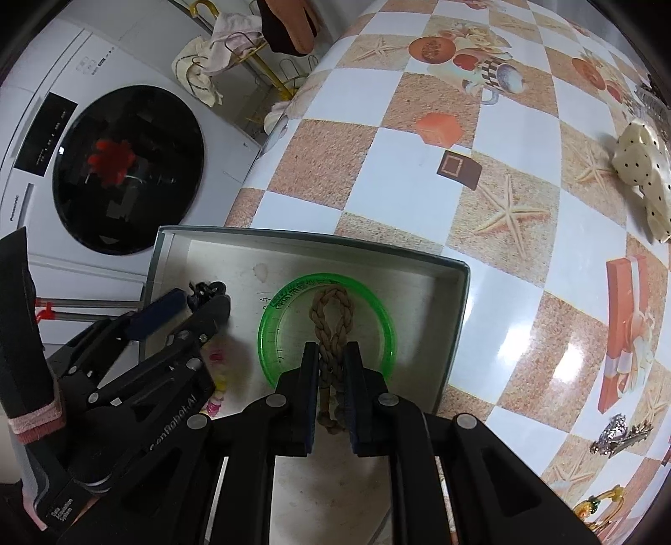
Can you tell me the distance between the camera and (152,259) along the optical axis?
0.568ft

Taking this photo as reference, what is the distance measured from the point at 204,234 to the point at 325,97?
0.14 metres

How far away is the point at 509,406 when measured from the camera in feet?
0.34

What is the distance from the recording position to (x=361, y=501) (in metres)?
0.12

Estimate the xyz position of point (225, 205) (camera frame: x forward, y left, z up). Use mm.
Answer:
(880, 385, 301)

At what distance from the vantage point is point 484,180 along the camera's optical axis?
4.78 inches

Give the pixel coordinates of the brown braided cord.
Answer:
(331, 319)

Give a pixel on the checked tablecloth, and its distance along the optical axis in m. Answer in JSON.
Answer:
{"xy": [377, 197], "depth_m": 0.144}

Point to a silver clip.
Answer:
(616, 434)

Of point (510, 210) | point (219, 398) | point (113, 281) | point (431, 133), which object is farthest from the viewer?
point (113, 281)

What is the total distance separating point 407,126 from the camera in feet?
0.46

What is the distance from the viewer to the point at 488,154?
0.12 meters

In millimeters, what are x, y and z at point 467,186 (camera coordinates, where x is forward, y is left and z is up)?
(125, -79, 57)

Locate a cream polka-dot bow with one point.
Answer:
(641, 167)

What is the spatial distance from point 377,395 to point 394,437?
0.066ft

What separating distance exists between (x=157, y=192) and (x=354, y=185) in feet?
2.38

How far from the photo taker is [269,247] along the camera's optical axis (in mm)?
157

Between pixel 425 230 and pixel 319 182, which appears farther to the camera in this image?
pixel 319 182

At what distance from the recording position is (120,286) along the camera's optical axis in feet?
2.05

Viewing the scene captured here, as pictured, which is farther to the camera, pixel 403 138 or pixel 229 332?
pixel 229 332

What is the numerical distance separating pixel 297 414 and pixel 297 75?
1096 millimetres
